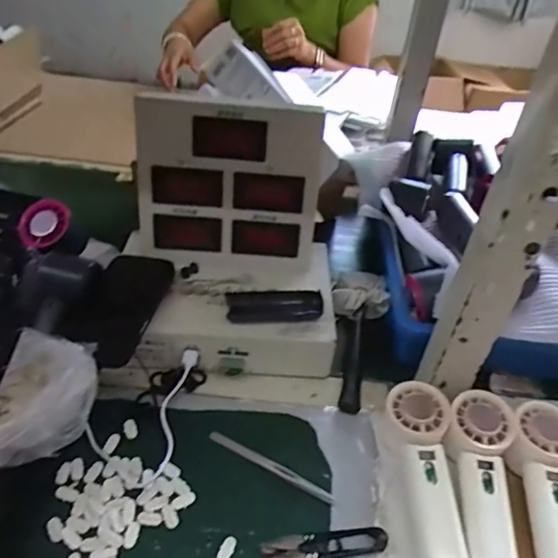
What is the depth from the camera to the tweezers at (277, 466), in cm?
46.1
